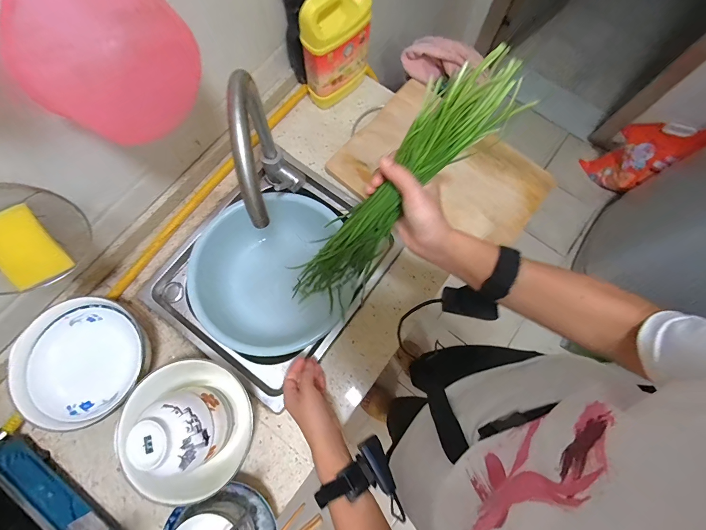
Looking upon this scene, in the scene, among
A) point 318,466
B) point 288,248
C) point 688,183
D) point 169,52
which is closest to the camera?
point 169,52

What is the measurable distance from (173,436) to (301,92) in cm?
71.6

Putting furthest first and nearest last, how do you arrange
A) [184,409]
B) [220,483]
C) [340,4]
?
[340,4]
[220,483]
[184,409]

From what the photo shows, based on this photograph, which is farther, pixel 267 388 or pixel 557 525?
pixel 267 388

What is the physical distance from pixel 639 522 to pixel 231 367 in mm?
576

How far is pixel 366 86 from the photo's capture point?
0.788m

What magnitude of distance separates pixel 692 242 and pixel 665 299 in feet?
1.156

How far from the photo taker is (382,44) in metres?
1.153

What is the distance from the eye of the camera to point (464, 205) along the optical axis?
69.4 cm

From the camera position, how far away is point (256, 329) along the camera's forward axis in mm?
692

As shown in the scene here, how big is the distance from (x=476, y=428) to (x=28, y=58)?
23.91 inches

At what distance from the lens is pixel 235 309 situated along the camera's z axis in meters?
0.683

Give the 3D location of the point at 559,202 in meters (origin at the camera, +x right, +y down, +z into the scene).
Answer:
(0.973, -0.294, 1.599)

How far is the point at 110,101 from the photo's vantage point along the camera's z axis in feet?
1.183

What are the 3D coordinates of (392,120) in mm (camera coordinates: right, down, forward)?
(89, -328, 768)

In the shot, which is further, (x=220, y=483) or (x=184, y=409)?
(x=220, y=483)

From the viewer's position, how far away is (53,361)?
54.1 centimetres

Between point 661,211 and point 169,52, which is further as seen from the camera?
point 661,211

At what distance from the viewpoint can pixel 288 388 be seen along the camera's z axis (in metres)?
0.524

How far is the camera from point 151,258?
67.1 cm

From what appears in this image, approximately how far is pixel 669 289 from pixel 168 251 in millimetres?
1576

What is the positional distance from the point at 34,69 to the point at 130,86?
0.262ft

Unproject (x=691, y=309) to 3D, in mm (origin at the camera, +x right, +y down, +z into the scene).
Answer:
(1189, 158, 1195)
